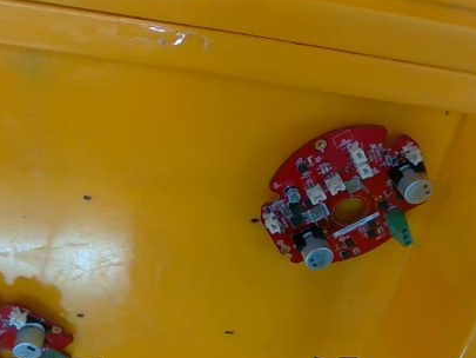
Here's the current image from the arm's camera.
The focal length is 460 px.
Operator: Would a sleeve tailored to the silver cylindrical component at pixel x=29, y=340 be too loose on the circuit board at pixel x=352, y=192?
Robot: no
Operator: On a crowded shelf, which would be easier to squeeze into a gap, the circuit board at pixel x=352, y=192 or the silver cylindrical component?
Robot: the silver cylindrical component
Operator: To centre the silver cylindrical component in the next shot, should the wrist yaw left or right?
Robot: left
